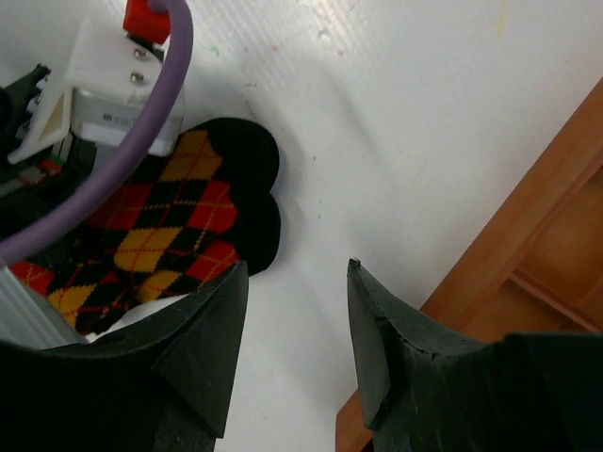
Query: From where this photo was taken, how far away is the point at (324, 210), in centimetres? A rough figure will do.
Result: Approximately 26 cm.
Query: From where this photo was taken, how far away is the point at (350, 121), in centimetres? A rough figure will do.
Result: Approximately 24 cm.
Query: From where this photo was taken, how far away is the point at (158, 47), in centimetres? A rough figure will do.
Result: Approximately 17 cm.
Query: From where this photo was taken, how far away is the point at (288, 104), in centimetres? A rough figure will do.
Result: Approximately 24 cm.
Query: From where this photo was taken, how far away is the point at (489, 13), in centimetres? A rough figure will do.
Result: Approximately 22 cm.
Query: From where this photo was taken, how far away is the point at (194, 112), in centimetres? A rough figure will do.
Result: Approximately 25 cm.
